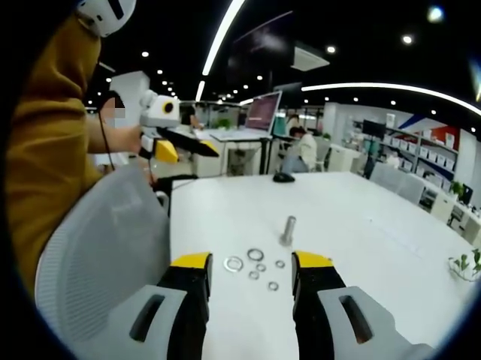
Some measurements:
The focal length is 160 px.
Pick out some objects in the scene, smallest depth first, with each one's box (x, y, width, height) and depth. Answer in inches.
- metal washer: [223, 256, 21, 16]; 10.3 in
- metal washer: [247, 248, 17, 14]; 11.5 in
- black computer mouse: [273, 172, 22, 11]; 26.7 in
- computer monitor: [245, 92, 37, 42]; 33.7 in
- computer monitor: [362, 120, 24, 19]; 73.5 in

